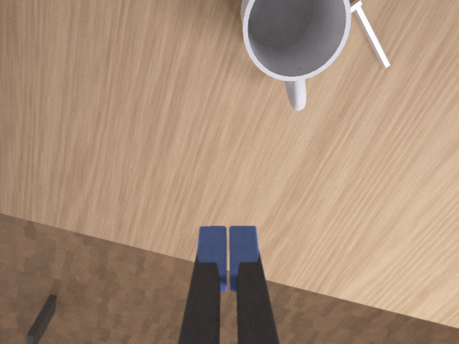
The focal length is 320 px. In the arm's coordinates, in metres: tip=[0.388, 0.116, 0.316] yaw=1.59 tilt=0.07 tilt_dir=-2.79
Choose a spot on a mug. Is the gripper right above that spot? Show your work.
Mug: at (295, 39)
Going straight down, the gripper lands at: (232, 63)
Gap right in the image ≈ 0.056 m
Gap up in the image ≈ 0.023 m
Image right, in the arm's axes = (cos(yaw), sin(yaw)) = (cos(1.59), sin(1.59)) = (-0.019, 1.000)
Image up, in the arm's axes = (-sin(yaw), cos(yaw)) = (-1.000, -0.019)
Move = gap right × image right + gap up × image up = 0.056 × (-0.019, 1.000) + 0.023 × (-1.000, -0.019) = (-0.024, 0.056) m
Goal = tip + move = (0.388, 0.116) + (-0.024, 0.056) = (0.364, 0.172) m
Length of the move = √((-0.024)² + 0.056²) = 0.061 m
Lined up (within 0.02 m)? 0.061 ≥ 0.02, so no
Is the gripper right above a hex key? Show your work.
Hex key: at (369, 32)
Going straight down, the gripper lands at: (232, 63)
Gap right in the image ≈ 0.123 m
Gap up in the image ≈ 0.028 m
Image right, in the arm's axes = (cos(yaw), sin(yaw)) = (cos(1.59), sin(1.59)) = (-0.019, 1.000)
Image up, in the arm's axes = (-sin(yaw), cos(yaw)) = (-1.000, -0.019)
Move = gap right × image right + gap up × image up = 0.123 × (-0.019, 1.000) + 0.028 × (-1.000, -0.019) = (-0.030, 0.122) m
Goal = tip + move = (0.388, 0.116) + (-0.030, 0.122) = (0.358, 0.238) m
Length of the move = √((-0.030)² + 0.122²) = 0.126 m
Lined up (within 0.02 m)? 0.126 ≥ 0.02, so no
